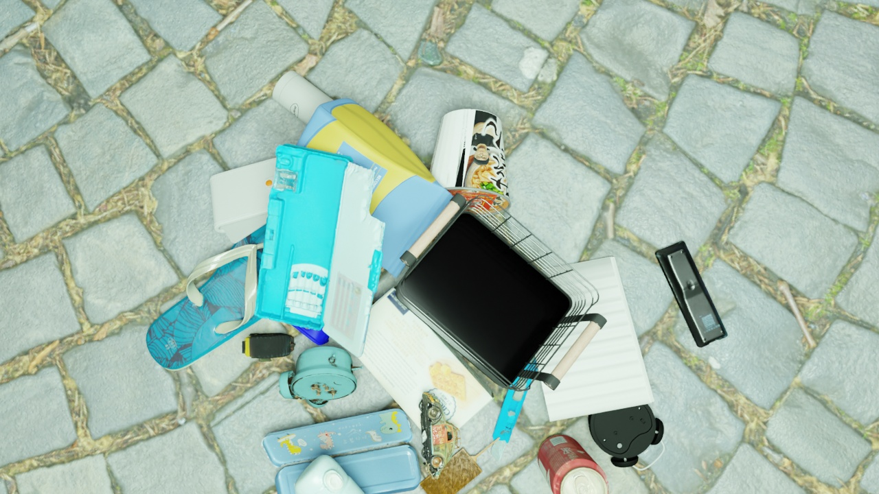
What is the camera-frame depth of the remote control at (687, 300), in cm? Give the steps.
Opposite edges: (669, 246), (713, 341)
Actual span across the line of sight: about 15.0 cm
Span in pixels = sqrt((713 - 669)^2 + (341 - 246)^2) = 105 px
Focal length: about 630 px
Depth = focal length * actual span / span in pixels = 630 * 15.0 / 105 = 90.0 cm
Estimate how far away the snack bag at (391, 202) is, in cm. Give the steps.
Opposite edges: (313, 111), (421, 234)
Actual span across the line of sight: about 22.0 cm
Span in pixels = sqrt((421 - 313)^2 + (234 - 111)^2) = 164 px
Depth = focal length * actual span / span in pixels = 630 * 22.0 / 164 = 84.5 cm
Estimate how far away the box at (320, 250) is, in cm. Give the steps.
Opposite edges: (334, 153), (306, 327)
Actual span across the line of sight: about 21.8 cm
Span in pixels = sqrt((334 - 306)^2 + (327 - 153)^2) = 176 px
Depth = focal length * actual span / span in pixels = 630 * 21.8 / 176 = 78.0 cm
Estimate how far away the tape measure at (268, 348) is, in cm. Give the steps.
Opposite edges: (242, 345), (294, 345)
Actual span across the line of sight: about 7.4 cm
Span in pixels = 294 - 242 = 52 px
Depth = focal length * actual span / span in pixels = 630 * 7.4 / 52 = 89.7 cm
